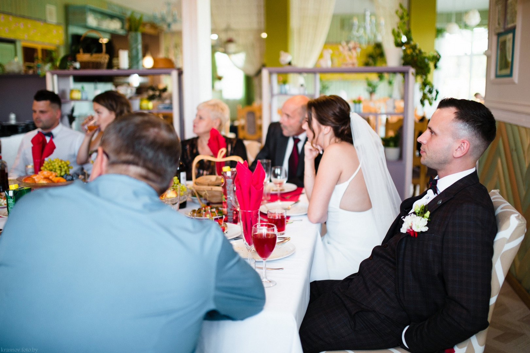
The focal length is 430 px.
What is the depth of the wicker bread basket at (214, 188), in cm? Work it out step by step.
Edges: (225, 148), (200, 194)
Real size: about 29.4 cm
Apparent size = sqrt((225 - 200)^2 + (194 - 148)^2) = 52 px
Distance from the camera = focal length * real size / apparent size = 430 * 29.4 / 52 = 243.1 cm
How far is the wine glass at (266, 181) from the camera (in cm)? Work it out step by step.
Edges: (261, 159), (265, 201)
Real size: about 25.8 cm
Apparent size = sqrt((265 - 261)^2 + (201 - 159)^2) = 42 px
Distance from the camera = focal length * real size / apparent size = 430 * 25.8 / 42 = 264.1 cm
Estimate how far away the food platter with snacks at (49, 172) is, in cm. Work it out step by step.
Edges: (17, 179), (79, 172)
Real size: about 36.5 cm
Apparent size = sqrt((79 - 17)^2 + (179 - 172)^2) = 62 px
Distance from the camera = focal length * real size / apparent size = 430 * 36.5 / 62 = 253.1 cm
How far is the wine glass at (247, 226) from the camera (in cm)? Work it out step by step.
Edges: (235, 184), (252, 266)
Real size: about 30.2 cm
Apparent size = sqrt((252 - 235)^2 + (266 - 184)^2) = 84 px
Distance from the camera = focal length * real size / apparent size = 430 * 30.2 / 84 = 154.6 cm
